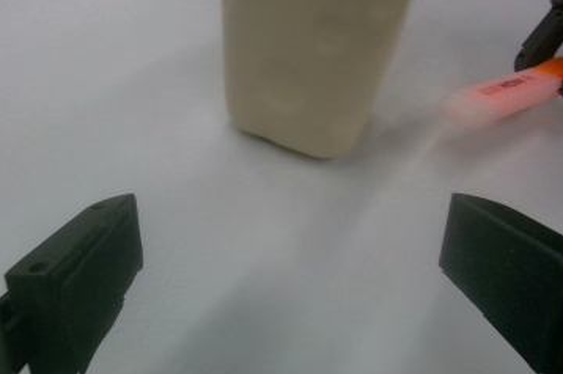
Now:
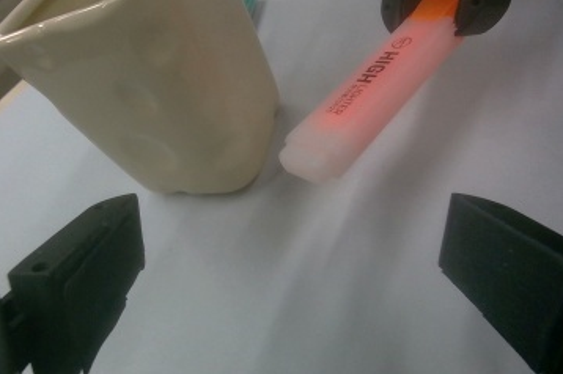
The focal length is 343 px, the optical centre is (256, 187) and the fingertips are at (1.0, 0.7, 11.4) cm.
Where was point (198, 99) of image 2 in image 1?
[369, 61]
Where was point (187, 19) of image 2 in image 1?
out of view
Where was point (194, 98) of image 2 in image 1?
[368, 58]
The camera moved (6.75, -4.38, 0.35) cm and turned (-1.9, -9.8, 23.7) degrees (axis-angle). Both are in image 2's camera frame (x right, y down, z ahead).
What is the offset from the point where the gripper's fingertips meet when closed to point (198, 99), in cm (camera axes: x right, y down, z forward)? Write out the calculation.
Same point in image 1: (369, 61)
Lens distortion: small
With the camera's turn undone = (369, 61) rotated by (1.9, 9.8, -23.7) degrees = (370, -10)
Disparity in x = 370 - 198 = 172 px
Pixels from centre = 370 - 256 = 114 px
Depth = (focal length · move right - pixels from centre · move ahead) / disparity = (343 · 6.75 - 114 · 0.35) / 172 = (2315.25 - 39.9) / 172 = 2275.35 / 172 = 13.2 cm
Right of the camera = (x - centre x) · depth / focal length = (198 - 256) · 13.2 / 343 = -2.2 cm
Down from the camera = (y - centre y) · depth / focal length = (99 - 187) · 13.2 / 343 = -3.4 cm
From the fingertips = (right, down, depth) - fingertips = (-2.2, -3.4, 13.2) - (1.0, 0.7, 11.4) = (-3.2, -4.1, 1.8) cm
Would closing now pinch that exact spot? no
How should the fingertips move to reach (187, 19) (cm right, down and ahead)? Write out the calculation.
Same point in image 1: out of view, so can't triangulate
Estimated depth ≈ 12.0 cm
Right of the camera = (x - centre x) · depth / focal length = (187 - 256) · 12.0 / 343 = -2.4 cm
Down from the camera = (y - centre y) · depth / focal length = (19 - 187) · 12.0 / 343 = -5.9 cm
From the fingertips = (right, down, depth) - fingertips = (-2.4, -5.9, 12.0) - (1.0, 0.7, 11.4) = (-3.4, -6.6, 0.6) cm
Would closing now pinch that exact spot? no
